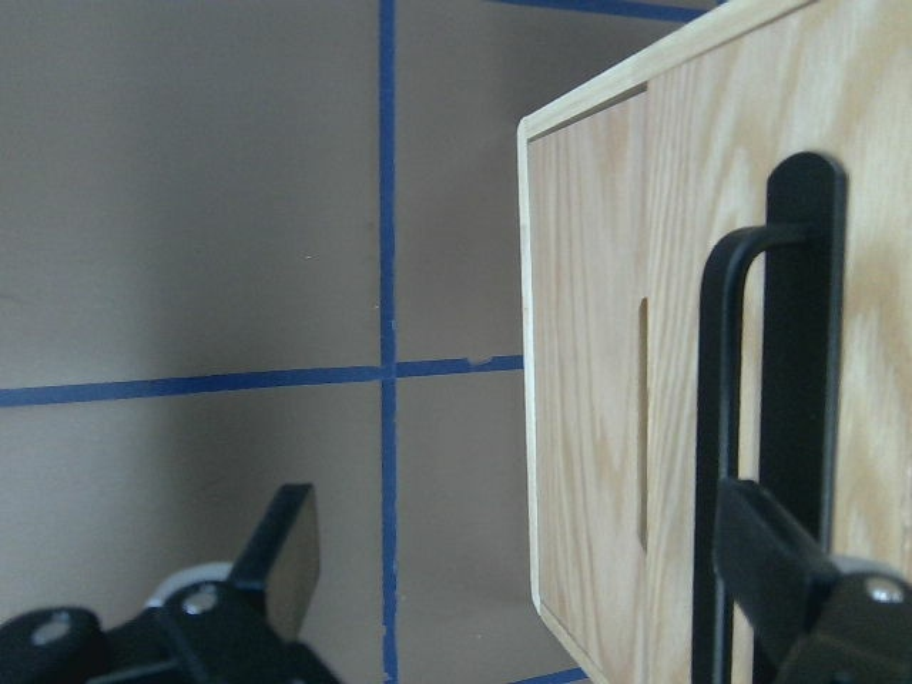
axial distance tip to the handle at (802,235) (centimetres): 5.9
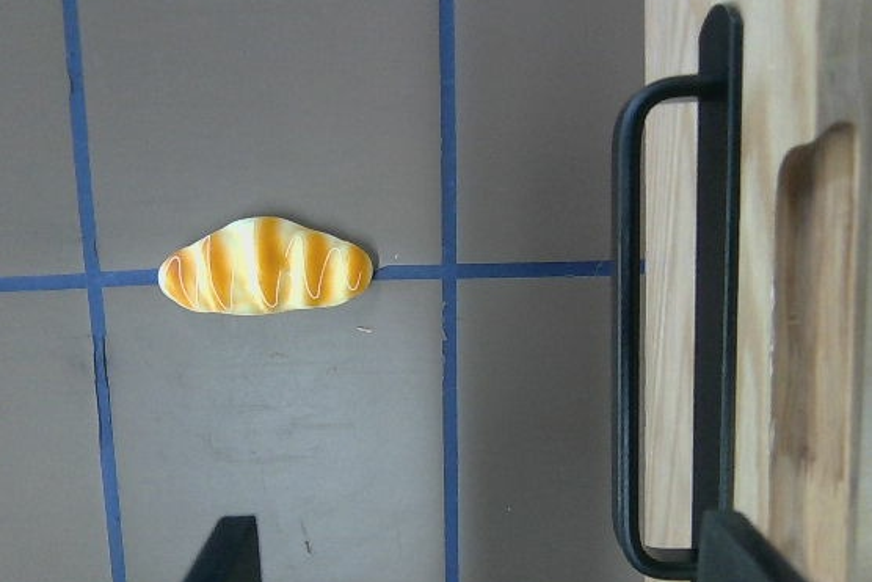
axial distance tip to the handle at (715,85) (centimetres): 9.2
